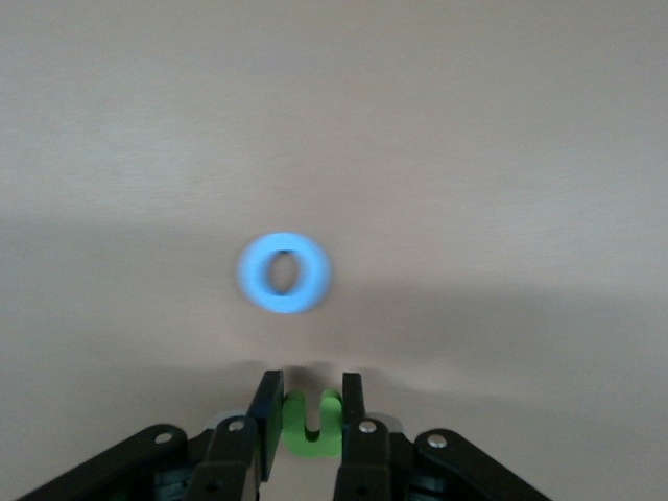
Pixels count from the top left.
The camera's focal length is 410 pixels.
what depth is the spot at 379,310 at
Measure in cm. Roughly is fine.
17
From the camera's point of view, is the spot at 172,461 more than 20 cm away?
no
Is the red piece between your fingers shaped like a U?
It's U-shaped, but green rather than red
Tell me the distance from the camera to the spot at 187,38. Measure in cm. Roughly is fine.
16
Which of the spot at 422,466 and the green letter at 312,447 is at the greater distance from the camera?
green letter at 312,447
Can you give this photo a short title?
Gripper Above Two Colourful Shapes
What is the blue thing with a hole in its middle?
A ring shape, like a letter O
